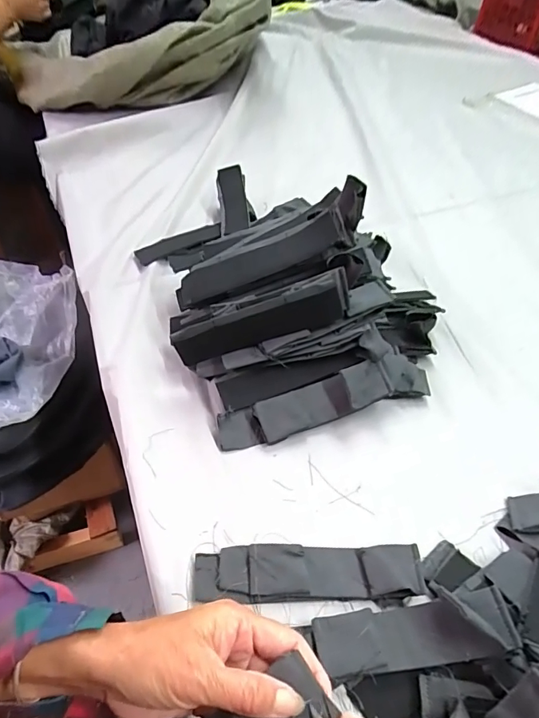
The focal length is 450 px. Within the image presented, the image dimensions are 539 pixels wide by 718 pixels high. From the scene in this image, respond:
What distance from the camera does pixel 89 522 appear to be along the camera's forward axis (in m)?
1.053

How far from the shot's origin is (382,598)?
1.220 feet

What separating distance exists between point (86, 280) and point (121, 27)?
0.841 m

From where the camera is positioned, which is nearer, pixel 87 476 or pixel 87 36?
pixel 87 476

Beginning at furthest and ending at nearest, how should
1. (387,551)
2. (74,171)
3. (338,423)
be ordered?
(74,171), (338,423), (387,551)

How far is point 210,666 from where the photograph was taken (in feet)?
0.685

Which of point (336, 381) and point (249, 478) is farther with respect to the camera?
point (336, 381)

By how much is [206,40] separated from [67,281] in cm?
62.3

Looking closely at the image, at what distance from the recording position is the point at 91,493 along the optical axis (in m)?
1.041

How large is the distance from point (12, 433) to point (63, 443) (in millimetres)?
92

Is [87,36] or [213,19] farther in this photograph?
[87,36]

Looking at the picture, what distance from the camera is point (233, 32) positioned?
3.748 ft

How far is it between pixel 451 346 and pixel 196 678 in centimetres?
51.0

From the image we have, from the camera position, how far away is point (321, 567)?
384mm

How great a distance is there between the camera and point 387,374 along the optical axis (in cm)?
52.6

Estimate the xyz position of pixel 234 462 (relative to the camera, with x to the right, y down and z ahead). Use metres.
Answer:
(-0.039, 0.116, 0.473)

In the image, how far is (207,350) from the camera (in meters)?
0.513

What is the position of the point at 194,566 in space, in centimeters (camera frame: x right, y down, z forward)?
(-6.9, 19.3, 38.2)

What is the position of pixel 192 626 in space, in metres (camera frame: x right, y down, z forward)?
(-0.043, 0.151, 0.226)

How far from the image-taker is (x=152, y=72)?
1109 millimetres

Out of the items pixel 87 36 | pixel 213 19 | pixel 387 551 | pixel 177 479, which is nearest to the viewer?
pixel 387 551

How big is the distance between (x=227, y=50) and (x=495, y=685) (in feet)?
4.227

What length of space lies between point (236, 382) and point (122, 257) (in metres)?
0.347
